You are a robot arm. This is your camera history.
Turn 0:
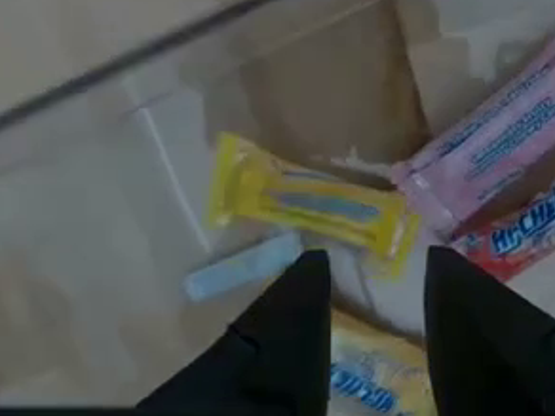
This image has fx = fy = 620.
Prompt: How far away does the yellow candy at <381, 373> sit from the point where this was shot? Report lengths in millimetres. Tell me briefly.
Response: Looks like 182 mm.

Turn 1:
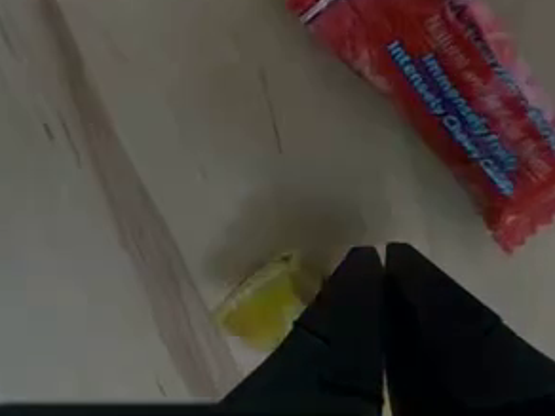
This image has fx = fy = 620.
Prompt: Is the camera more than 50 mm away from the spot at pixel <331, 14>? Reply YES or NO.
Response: YES

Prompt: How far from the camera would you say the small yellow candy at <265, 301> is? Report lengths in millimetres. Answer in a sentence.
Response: I'd say 119 mm.

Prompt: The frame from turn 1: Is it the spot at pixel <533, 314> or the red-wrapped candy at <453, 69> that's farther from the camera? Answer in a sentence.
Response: The spot at pixel <533, 314> sits farther back.

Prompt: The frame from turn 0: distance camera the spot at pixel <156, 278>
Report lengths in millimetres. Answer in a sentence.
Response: That's 196 mm.

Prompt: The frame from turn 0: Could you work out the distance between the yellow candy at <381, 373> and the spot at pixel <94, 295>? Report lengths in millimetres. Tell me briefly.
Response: roughly 93 mm

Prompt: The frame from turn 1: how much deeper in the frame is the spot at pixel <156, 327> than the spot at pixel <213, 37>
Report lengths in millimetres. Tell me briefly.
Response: 31 mm, approximately.

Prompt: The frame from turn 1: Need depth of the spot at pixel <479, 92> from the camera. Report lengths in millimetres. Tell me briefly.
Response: Somewhere near 93 mm.

